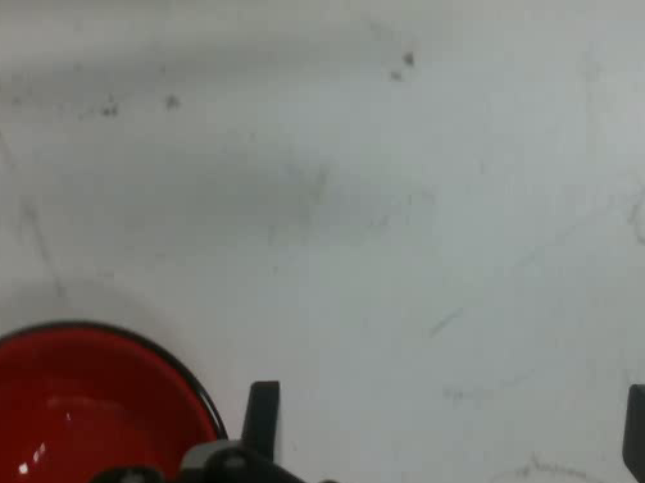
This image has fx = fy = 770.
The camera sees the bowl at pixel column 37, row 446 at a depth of 358 millimeters.
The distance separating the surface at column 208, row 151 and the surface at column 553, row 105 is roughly 174 millimeters.
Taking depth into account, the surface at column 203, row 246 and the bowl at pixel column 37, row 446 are 121 millimeters apart.
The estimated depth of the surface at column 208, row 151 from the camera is 396 millimeters.
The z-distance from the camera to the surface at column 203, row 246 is 388 millimeters.
